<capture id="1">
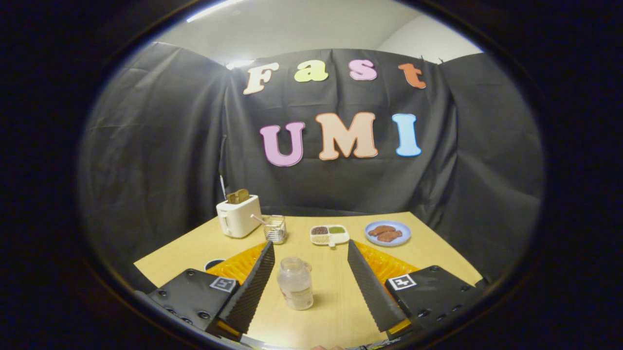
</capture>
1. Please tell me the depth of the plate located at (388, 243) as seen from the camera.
roughly 48.0 centimeters
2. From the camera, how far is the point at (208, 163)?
roughly 98.6 centimeters
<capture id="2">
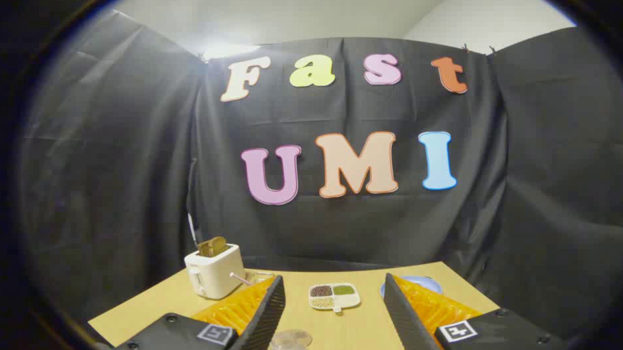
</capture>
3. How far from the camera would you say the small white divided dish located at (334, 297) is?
roughly 54.7 centimeters
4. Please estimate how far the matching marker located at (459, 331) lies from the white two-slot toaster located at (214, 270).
roughly 68.1 centimeters
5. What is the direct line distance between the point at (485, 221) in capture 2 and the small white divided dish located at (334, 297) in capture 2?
roughly 76.4 centimeters
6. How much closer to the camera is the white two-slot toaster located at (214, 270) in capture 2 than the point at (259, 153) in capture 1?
46.8 centimeters
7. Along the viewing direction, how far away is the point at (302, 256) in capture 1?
roughly 48.2 centimeters
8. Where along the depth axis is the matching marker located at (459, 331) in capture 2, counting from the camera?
roughly 4.6 centimeters
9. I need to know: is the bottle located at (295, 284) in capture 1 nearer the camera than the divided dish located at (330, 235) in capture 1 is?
yes
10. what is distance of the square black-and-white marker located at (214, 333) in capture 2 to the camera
roughly 5.7 centimeters
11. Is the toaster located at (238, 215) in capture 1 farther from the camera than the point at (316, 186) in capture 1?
no
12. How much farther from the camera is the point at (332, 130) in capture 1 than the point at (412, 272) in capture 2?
22.3 centimeters
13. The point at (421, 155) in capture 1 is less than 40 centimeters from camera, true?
no
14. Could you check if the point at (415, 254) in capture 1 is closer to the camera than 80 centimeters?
yes
